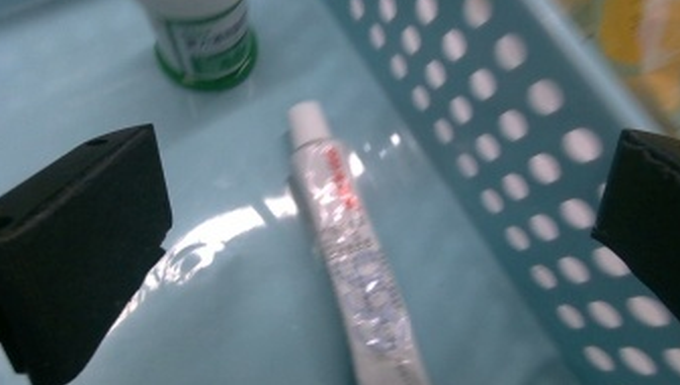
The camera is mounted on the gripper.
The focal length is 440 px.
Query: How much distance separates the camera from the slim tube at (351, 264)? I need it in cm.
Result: It's roughly 14.0 cm from the lens.
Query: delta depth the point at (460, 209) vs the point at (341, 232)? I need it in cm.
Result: The point at (460, 209) is 2.6 cm farther back.
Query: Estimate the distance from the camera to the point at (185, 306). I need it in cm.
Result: 15.0 cm from the camera.
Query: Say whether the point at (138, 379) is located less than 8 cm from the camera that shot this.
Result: nope
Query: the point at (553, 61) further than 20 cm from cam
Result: nope
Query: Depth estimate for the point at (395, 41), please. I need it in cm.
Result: I'd say 15.5 cm.
